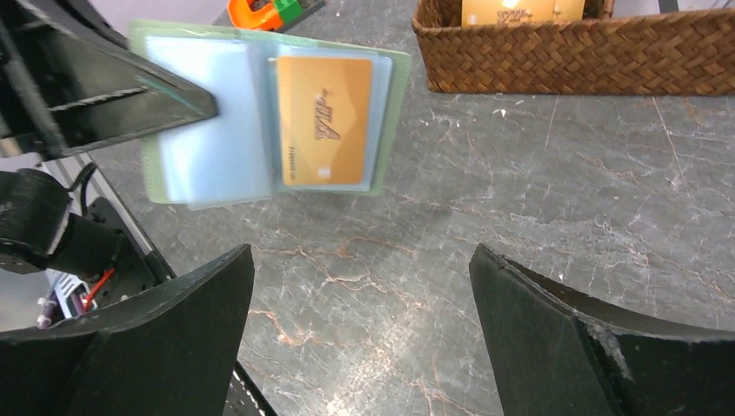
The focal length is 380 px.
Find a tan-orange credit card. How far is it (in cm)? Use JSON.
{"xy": [325, 84], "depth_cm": 21.6}
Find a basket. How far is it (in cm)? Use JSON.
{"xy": [662, 54], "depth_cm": 26.9}
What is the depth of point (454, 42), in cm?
32.1
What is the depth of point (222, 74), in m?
0.204
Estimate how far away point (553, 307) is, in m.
0.085
